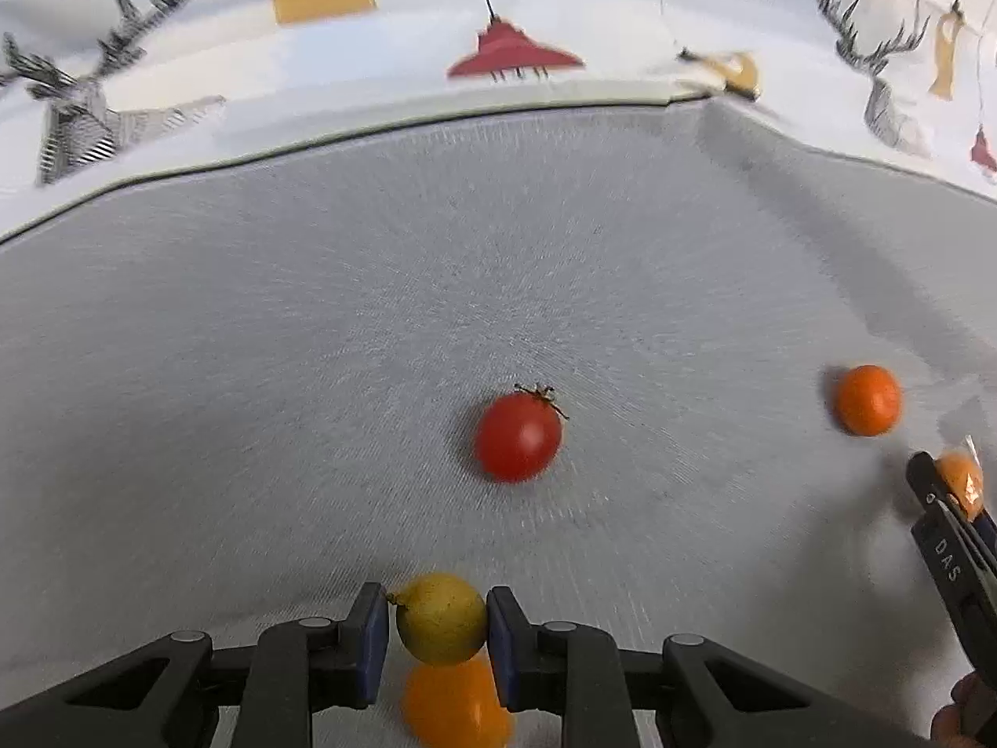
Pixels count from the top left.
**Looking at this photo, what's the depth of the bare orange located at (867, 399)? Reply in plain English.**
Close to 8.9 inches.

**Tell me how wide the small yellow lemon located at (441, 618) is. Reply in plain English.**
Looks like 0.8 inches.

**Given the orange fruit located at (455, 707) and the small yellow lemon located at (441, 618), return the one farther from the camera. Reply in plain English.**
The orange fruit, it's more distant.

**open gripper how much for the red tomato located at (517, 436)? Reply in plain English.**
About 1.2 inches.

